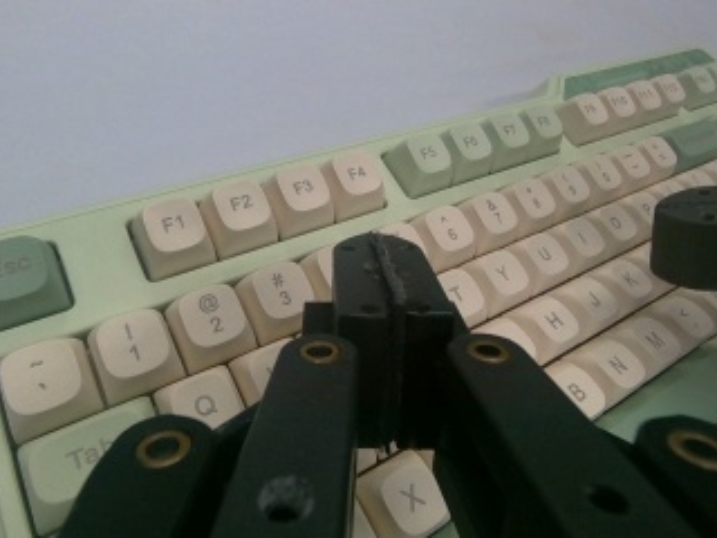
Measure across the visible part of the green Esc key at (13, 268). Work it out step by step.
Real size: about 1.9 cm
Opposite edges: (5, 240), (29, 320)
Apparent size = sqrt((29 - 5)^2 + (320 - 240)^2) = 84 px
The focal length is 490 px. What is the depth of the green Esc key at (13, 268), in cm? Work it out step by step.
Distance = focal length * real size / apparent size = 490 * 1.9 / 84 = 11.1 cm
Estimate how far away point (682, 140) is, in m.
0.20
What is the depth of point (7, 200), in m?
0.16
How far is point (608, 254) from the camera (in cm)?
16.6
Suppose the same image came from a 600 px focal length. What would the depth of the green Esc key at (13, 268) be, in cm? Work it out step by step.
Distance = focal length * real size / apparent size = 600 * 1.9 / 84 = 13.6 cm
